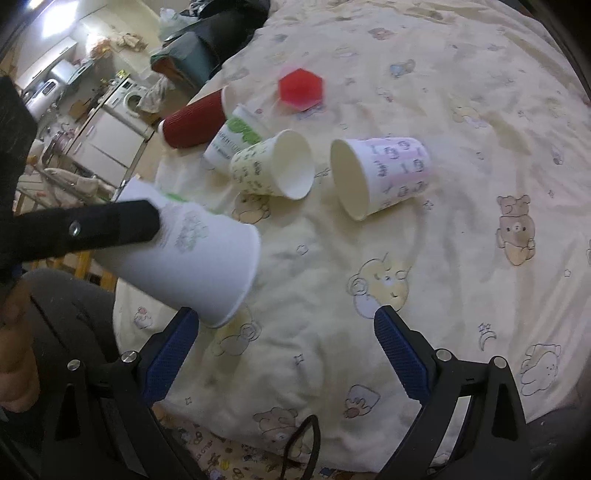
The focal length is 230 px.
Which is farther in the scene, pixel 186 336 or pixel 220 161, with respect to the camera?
pixel 220 161

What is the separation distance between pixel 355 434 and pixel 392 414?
0.108 feet

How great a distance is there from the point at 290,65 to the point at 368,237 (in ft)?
1.346

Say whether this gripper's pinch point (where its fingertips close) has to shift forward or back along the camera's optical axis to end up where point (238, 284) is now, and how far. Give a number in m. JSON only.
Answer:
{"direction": "back", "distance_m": 0.018}

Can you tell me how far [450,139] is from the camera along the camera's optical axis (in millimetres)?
178

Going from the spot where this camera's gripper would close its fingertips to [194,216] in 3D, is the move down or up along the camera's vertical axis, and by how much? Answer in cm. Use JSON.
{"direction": "up", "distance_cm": 5.1}

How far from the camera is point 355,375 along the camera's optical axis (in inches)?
5.68

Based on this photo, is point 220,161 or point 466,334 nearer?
point 466,334

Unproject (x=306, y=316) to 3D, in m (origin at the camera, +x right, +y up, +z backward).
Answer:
(0.016, -0.058, -0.179)

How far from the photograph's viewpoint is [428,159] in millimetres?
150

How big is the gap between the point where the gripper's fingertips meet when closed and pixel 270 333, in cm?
7.1

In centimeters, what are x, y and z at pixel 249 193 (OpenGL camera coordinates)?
(-4.5, 6.3, -26.8)

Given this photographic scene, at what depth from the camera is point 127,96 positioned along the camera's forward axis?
1.777m

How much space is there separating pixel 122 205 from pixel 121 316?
0.811 ft

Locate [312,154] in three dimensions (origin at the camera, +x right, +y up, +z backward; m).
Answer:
(0.029, 0.099, -0.233)

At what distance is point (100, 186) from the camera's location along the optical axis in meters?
1.678

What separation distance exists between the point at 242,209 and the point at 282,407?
212mm

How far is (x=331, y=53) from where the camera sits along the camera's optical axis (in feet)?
1.047

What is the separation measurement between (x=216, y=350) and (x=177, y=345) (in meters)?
0.121

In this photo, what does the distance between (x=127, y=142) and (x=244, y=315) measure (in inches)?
109.53

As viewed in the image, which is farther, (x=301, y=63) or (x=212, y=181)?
(x=301, y=63)

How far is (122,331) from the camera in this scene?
218 mm

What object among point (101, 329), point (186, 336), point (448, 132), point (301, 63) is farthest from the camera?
point (301, 63)

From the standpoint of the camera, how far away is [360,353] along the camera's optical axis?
0.150 meters

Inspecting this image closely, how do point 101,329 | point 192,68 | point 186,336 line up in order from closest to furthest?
point 186,336 < point 101,329 < point 192,68

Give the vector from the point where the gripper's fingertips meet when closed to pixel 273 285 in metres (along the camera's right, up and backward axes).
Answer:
(-0.012, 0.001, -0.072)

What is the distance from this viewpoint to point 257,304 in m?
0.199
